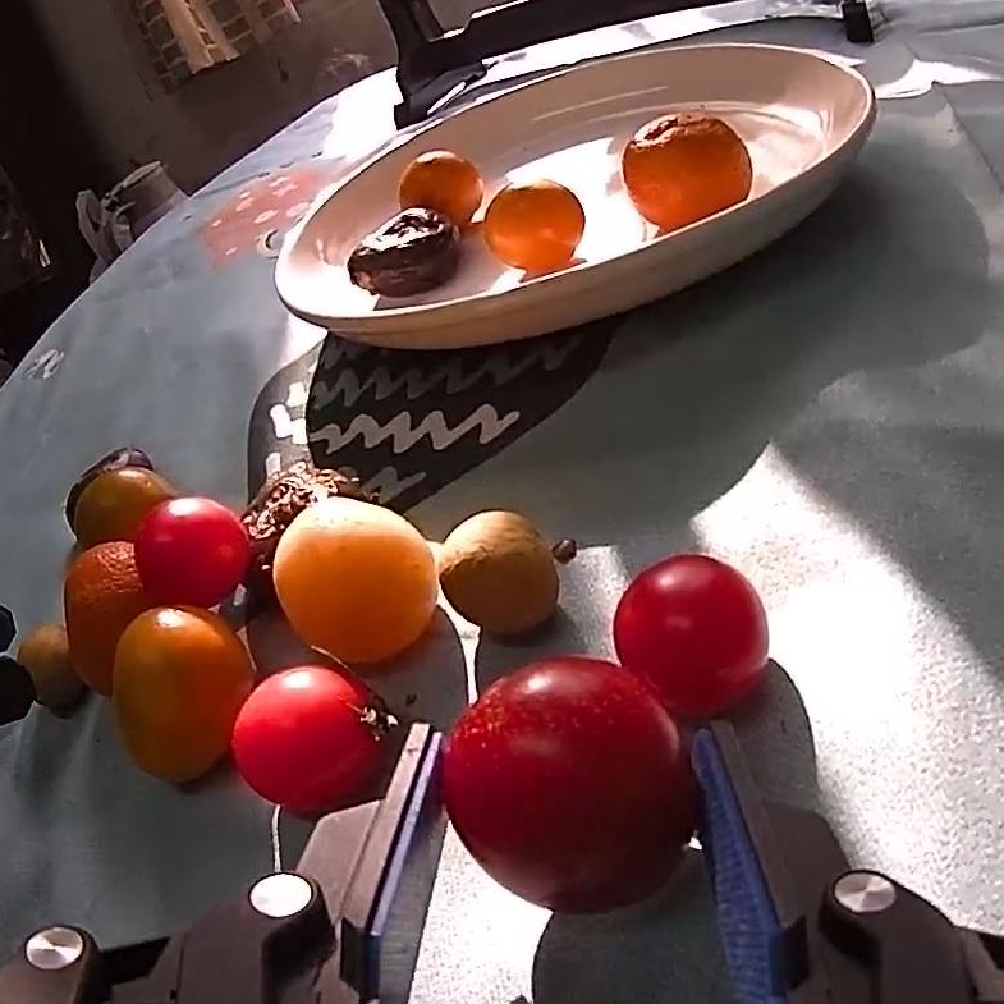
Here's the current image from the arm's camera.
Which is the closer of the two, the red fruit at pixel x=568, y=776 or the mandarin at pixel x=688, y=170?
red fruit
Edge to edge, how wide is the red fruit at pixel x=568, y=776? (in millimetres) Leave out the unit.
34
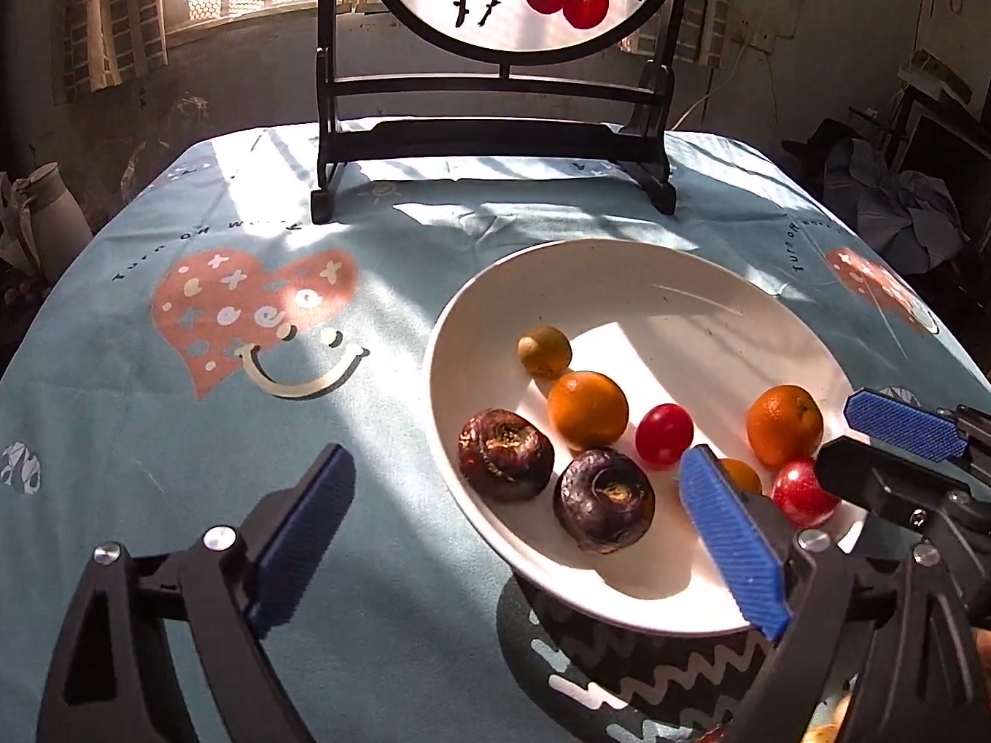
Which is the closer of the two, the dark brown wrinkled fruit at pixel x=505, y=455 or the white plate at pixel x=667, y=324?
dark brown wrinkled fruit
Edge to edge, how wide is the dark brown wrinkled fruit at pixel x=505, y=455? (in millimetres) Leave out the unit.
40
